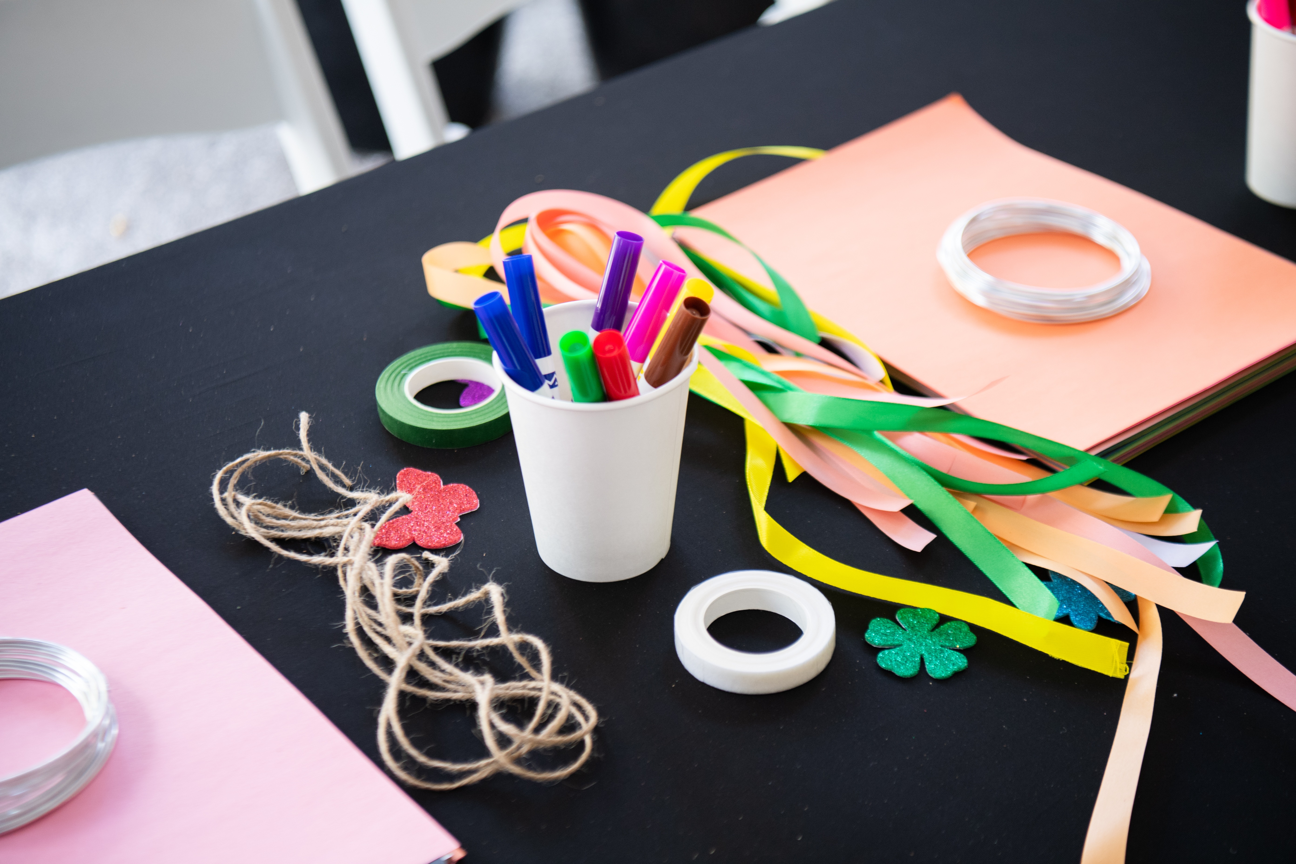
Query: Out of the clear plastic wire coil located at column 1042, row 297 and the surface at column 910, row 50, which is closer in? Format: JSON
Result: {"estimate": "clear plastic wire coil located at column 1042, row 297"}
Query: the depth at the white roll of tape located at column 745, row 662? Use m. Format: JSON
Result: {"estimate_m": 0.543}
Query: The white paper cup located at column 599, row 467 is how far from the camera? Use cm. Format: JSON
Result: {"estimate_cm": 53.9}
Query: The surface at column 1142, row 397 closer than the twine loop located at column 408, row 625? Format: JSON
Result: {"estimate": false}
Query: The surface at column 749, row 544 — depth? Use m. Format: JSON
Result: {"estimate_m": 0.609}
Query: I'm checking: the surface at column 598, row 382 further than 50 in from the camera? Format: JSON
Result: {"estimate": false}
